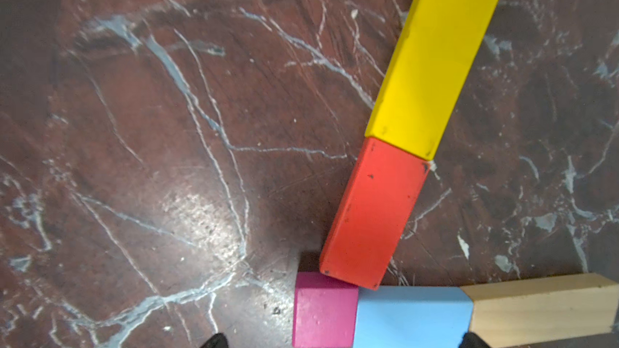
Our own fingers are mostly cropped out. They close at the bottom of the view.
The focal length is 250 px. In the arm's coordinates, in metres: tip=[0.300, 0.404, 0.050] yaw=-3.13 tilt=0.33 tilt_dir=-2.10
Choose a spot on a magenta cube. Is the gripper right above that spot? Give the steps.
Magenta cube: at (324, 312)
Where the gripper would land: (337, 311)
Offset right in the image ≈ -0.006 m
Offset up in the image ≈ 0.000 m
Image right, in the arm's axes = (cos(yaw), sin(yaw)) = (cos(-3.13), sin(-3.13)) = (-1.000, -0.012)
Image up, in the arm's axes = (-sin(yaw), cos(yaw)) = (0.012, -1.000)
Move = offset right · image right + offset up · image up = -0.006 · (-1.000, -0.012) + 0.000 · (0.012, -1.000) = (0.006, 0.000) m
Target = tip + move = (0.300, 0.404) + (0.006, 0.000) = (0.306, 0.404) m
Distance to move = √(0.006² + 0.000²) = 0.006 m
Lined up (within 0.02 m)? 0.006 < 0.02, so yes
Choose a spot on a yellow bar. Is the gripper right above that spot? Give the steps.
Yellow bar: at (430, 67)
Where the gripper would land: (337, 311)
Offset right in the image ≈ 0.036 m
Offset up in the image ≈ 0.101 m
Image right, in the arm's axes = (cos(yaw), sin(yaw)) = (cos(-3.13), sin(-3.13)) = (-1.000, -0.012)
Image up, in the arm's axes = (-sin(yaw), cos(yaw)) = (0.012, -1.000)
Move = offset right · image right + offset up · image up = 0.036 · (-1.000, -0.012) + 0.101 · (0.012, -1.000) = (-0.035, -0.101) m
Target = tip + move = (0.300, 0.404) + (-0.035, -0.101) = (0.265, 0.303) m
Distance to move = √((-0.035)² + (-0.101)²) = 0.107 m
Lined up (within 0.02 m)? 0.107 ≥ 0.02, so no
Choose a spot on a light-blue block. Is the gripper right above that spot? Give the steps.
Light-blue block: at (411, 319)
Where the gripper would land: (337, 311)
Offset right in the image ≈ 0.037 m
Offset up in the image ≈ -0.007 m
Image right, in the arm's axes = (cos(yaw), sin(yaw)) = (cos(-3.13), sin(-3.13)) = (-1.000, -0.012)
Image up, in the arm's axes = (-sin(yaw), cos(yaw)) = (0.012, -1.000)
Move = offset right · image right + offset up · image up = 0.037 · (-1.000, -0.012) + (-0.007) · (0.012, -1.000) = (-0.037, 0.007) m
Target = tip + move = (0.300, 0.404) + (-0.037, 0.007) = (0.263, 0.411) m
Distance to move = √((-0.037)² + 0.007²) = 0.038 m
Lined up (within 0.02 m)? 0.038 ≥ 0.02, so no
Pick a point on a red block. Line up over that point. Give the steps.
Red block: at (374, 214)
Where the gripper would land: (337, 311)
Offset right in the image ≈ 0.017 m
Offset up in the image ≈ 0.044 m
Image right, in the arm's axes = (cos(yaw), sin(yaw)) = (cos(-3.13), sin(-3.13)) = (-1.000, -0.012)
Image up, in the arm's axes = (-sin(yaw), cos(yaw)) = (0.012, -1.000)
Move = offset right · image right + offset up · image up = 0.017 · (-1.000, -0.012) + 0.044 · (0.012, -1.000) = (-0.016, -0.044) m
Target = tip + move = (0.300, 0.404) + (-0.016, -0.044) = (0.284, 0.360) m
Distance to move = √((-0.016)² + (-0.044)²) = 0.047 m
Lined up before the move (within 0.02 m)? 0.047 ≥ 0.02, so no
